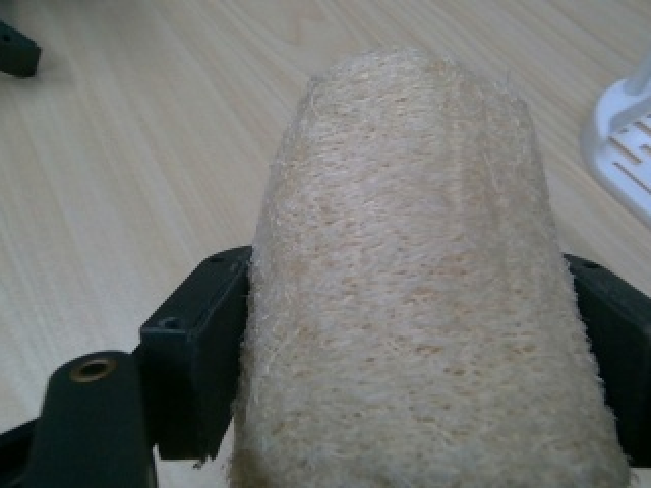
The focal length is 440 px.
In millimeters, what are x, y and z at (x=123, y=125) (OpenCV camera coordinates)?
(-91, -54, 205)

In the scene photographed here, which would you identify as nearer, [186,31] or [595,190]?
[595,190]

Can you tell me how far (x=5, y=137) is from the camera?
20.5 centimetres

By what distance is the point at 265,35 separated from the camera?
232 millimetres

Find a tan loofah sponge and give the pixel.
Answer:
(411, 275)

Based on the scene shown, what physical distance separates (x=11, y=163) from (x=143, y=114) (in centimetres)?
5.8

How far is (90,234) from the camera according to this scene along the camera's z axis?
0.575 feet

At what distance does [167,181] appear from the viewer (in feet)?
0.61

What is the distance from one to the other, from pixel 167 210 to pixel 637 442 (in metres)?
0.17

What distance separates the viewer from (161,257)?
16.8 centimetres

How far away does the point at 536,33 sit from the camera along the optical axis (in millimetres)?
222

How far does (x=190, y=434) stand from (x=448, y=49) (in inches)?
8.40

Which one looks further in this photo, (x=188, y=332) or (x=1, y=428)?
(x=1, y=428)

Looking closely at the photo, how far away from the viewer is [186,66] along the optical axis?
0.731 ft

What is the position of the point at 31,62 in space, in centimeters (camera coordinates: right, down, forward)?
(-13.5, -8.4, 21.2)

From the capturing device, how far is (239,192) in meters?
0.18

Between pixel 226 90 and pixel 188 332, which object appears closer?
pixel 188 332

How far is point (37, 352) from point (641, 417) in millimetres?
169
